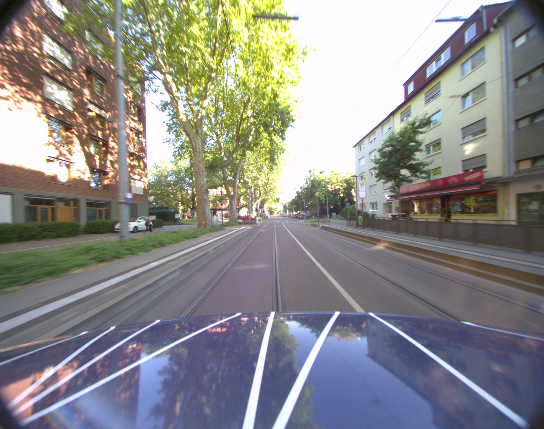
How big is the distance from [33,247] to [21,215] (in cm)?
426

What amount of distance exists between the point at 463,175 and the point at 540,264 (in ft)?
48.7

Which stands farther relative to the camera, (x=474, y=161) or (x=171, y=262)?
(x=474, y=161)

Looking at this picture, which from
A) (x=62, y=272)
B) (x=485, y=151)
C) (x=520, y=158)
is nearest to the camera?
(x=62, y=272)

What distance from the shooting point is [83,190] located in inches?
650

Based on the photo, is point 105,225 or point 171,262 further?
point 105,225

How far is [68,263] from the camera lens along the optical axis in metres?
4.74

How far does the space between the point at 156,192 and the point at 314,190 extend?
4941cm

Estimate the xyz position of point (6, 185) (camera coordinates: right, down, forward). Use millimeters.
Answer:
(-16447, -1948, 11794)

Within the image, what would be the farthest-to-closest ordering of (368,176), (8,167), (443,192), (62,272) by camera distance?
(368,176), (443,192), (8,167), (62,272)

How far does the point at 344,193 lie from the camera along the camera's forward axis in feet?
184

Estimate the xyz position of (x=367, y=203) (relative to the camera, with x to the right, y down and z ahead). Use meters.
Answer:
(16.48, -2.30, 33.23)

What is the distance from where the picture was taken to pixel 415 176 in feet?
62.4

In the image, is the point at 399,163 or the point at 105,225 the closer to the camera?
the point at 105,225

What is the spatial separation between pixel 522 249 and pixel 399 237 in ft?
16.5

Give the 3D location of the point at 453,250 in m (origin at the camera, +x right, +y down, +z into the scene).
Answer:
(6.41, 1.19, 6.78)

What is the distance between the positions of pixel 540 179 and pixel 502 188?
193 centimetres

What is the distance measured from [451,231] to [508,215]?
1085cm

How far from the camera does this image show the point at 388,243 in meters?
8.48

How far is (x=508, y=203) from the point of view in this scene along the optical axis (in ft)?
44.1

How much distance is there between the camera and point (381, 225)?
1289cm

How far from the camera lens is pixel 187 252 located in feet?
23.0

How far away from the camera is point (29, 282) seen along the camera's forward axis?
12.2 ft
